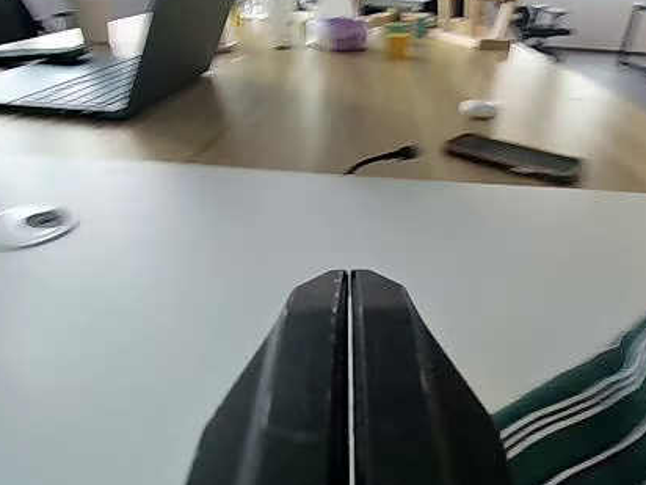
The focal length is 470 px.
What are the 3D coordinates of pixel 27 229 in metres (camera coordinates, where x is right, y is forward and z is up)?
(-0.197, 0.325, 0.008)

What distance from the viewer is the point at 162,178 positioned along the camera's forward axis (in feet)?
1.356

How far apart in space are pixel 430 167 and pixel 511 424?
1.102ft

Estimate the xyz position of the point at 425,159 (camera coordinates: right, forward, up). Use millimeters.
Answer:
(110, 512, 88)

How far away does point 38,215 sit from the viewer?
34.2cm

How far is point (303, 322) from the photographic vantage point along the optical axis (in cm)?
7.2

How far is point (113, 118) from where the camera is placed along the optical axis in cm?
56.3

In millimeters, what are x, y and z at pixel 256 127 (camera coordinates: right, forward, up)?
(-77, 567, 133)

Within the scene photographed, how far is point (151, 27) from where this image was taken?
54.4 centimetres

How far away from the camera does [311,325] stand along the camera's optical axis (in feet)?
0.234

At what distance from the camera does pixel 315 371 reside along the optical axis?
2.51 inches

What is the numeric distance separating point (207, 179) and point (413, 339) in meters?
0.370

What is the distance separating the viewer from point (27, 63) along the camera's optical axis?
0.829 meters

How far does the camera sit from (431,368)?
65 mm
